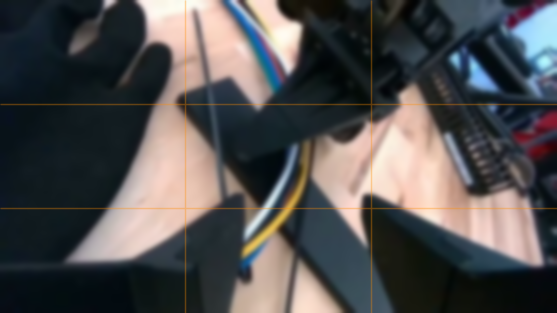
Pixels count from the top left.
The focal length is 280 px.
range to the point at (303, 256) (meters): 0.190
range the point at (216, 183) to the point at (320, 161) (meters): 0.104
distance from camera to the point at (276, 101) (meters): 0.154
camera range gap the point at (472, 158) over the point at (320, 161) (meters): 0.167
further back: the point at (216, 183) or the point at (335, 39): point at (216, 183)
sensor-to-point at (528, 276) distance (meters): 0.043
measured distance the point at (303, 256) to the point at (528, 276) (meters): 0.157
